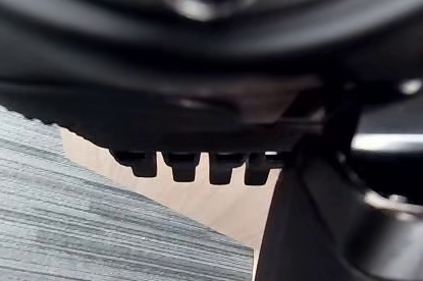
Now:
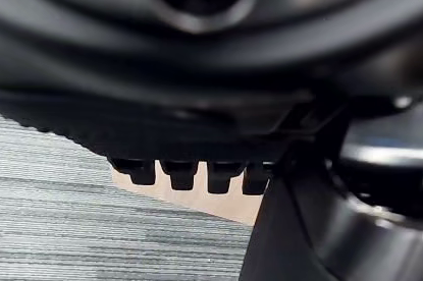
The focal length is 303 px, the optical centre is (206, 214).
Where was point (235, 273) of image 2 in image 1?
[165, 253]
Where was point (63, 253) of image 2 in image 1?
[7, 209]
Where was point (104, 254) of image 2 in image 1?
[47, 216]
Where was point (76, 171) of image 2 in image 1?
[31, 135]
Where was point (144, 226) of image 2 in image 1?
[89, 198]
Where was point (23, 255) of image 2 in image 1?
out of view
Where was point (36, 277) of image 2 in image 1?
out of view
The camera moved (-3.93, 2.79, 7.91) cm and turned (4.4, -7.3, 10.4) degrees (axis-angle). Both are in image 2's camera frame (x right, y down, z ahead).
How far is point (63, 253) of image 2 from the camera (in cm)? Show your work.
Same point in image 1: (7, 209)
Lens distortion: small
With the camera's turn undone = (7, 209) rotated by (-4.4, 7.3, -10.4) degrees = (61, 262)
Disparity in y = 262 - 253 = 9 px, too small to triangulate
Depth by eye: about 50.8 cm
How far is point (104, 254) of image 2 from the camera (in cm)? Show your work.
Same point in image 1: (47, 216)
Lens distortion: small
With the camera's turn undone = (47, 216) rotated by (-4.4, 7.3, -10.4) degrees = (97, 262)
Disparity in y = 262 - 254 = 8 px, too small to triangulate
Depth by eye: about 51.8 cm
